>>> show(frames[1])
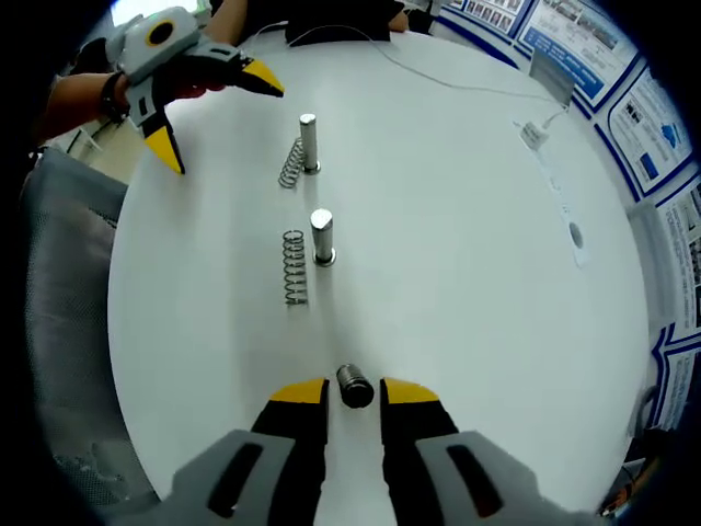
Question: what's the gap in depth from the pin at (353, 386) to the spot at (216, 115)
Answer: by 9.7 cm

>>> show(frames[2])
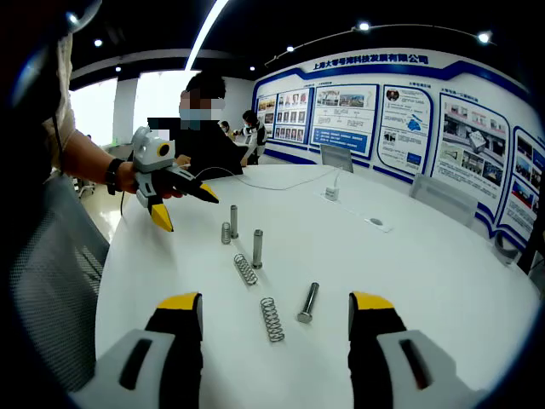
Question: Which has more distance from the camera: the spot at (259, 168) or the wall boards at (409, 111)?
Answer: The wall boards at (409, 111), it's more distant.

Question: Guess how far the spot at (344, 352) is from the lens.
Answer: About 13.1 cm.

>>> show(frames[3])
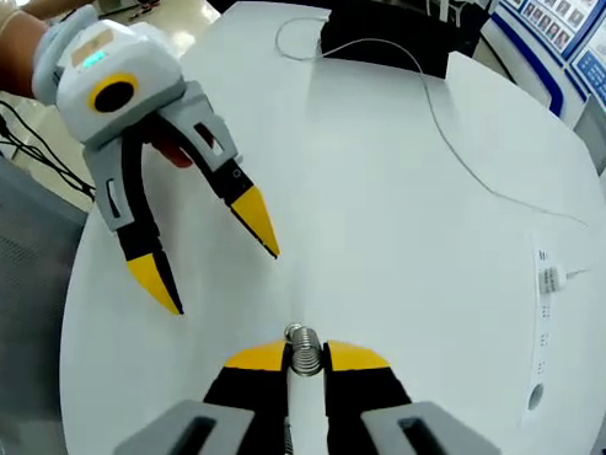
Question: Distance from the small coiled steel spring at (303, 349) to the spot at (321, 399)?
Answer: Estimated: 12.0 cm.

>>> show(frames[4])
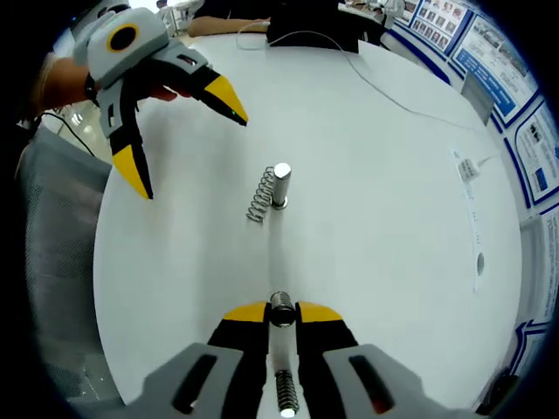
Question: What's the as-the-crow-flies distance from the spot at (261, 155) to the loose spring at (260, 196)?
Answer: Just about 4.8 cm.

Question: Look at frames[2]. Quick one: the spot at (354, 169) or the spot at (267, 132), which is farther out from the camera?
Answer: The spot at (267, 132) is deeper.

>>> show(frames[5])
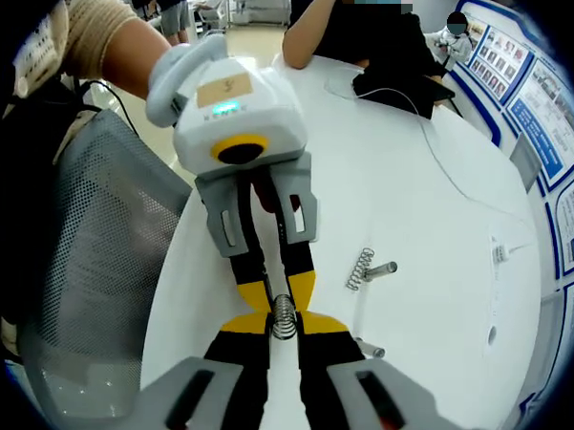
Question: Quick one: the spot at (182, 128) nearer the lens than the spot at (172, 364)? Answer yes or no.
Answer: Yes

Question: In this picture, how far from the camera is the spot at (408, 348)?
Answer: Roughly 18.5 cm from the viewpoint.

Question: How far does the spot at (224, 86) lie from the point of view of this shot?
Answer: The depth is 7.2 cm.

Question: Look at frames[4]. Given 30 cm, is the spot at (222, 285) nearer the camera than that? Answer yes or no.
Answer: Yes

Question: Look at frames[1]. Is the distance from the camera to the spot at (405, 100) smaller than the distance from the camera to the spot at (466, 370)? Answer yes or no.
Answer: No

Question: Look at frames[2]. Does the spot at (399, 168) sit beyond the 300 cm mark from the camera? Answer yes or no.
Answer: No

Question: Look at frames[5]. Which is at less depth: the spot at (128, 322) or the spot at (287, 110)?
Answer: Should be the spot at (287, 110).

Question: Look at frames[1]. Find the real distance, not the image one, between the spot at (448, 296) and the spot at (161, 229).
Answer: They're about 26.5 cm apart.

